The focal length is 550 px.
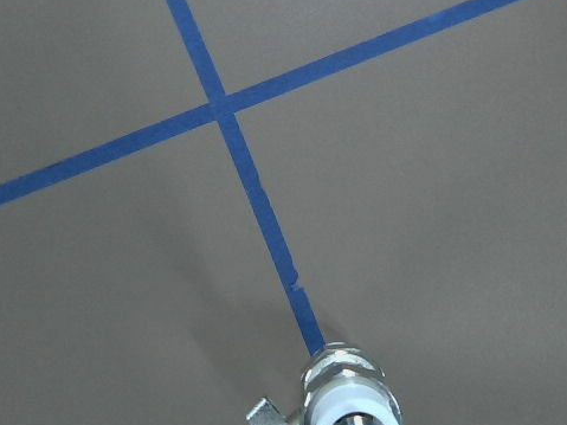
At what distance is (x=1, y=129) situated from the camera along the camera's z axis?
299mm

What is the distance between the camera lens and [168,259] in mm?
296

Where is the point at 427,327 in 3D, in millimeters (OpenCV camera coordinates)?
(78, 62, 292)

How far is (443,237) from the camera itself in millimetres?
293

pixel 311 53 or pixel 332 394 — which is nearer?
pixel 332 394

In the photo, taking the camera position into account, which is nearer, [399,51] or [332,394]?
[332,394]

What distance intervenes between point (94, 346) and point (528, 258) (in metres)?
0.239

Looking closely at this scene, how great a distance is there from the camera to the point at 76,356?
0.297 meters

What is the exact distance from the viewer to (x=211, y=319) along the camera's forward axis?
0.969ft

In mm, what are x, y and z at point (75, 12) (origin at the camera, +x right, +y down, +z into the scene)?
(-111, -107, 299)

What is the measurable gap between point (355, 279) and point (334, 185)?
0.053 meters

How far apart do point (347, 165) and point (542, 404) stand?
16.9 cm

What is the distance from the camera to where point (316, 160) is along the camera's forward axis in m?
0.295

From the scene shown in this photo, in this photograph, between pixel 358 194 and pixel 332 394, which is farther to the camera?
pixel 358 194

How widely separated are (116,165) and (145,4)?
8.8 cm

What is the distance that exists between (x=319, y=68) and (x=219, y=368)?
0.170m

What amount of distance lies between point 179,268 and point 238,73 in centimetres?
10.9

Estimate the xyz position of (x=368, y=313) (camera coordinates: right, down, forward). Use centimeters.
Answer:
(4.6, 5.5, 29.3)

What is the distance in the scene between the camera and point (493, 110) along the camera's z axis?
29.3cm

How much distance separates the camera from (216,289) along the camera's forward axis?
0.969 feet

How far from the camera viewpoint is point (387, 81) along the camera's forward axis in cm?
29.4
